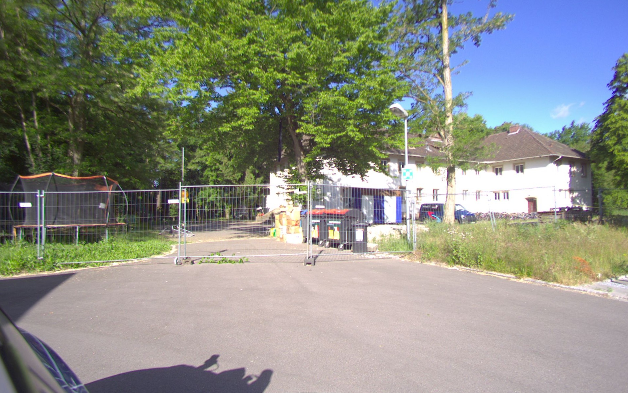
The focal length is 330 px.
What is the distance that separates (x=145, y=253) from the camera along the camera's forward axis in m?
10.9

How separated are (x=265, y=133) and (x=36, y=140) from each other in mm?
15042

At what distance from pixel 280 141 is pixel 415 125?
7.75 meters

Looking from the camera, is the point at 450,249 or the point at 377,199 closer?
the point at 450,249

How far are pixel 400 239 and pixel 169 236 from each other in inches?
700

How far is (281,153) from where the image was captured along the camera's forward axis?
1920 cm

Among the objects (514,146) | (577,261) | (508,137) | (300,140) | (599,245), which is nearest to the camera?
(577,261)

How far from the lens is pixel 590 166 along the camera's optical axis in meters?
42.5

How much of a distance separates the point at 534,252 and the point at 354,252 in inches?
199

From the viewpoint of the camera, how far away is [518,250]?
7713mm

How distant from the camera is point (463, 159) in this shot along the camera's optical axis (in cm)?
1891

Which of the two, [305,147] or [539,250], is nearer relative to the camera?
[539,250]

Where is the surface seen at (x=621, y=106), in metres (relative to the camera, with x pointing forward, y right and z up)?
(35.20, 33.71, 9.35)

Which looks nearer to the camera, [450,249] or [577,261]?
[577,261]

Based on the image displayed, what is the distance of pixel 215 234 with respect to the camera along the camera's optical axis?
77.5 feet

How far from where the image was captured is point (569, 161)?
3994 cm

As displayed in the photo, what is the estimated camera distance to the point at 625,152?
3245 cm

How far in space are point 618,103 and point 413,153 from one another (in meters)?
23.8

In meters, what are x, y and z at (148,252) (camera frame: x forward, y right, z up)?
(11.14, -5.50, -1.88)

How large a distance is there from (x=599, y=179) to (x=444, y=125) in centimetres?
4662

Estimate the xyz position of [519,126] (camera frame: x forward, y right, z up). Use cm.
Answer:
(4614, 2982, 943)

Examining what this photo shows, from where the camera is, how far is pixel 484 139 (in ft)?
55.0

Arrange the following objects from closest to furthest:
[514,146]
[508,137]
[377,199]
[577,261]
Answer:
1. [577,261]
2. [377,199]
3. [514,146]
4. [508,137]
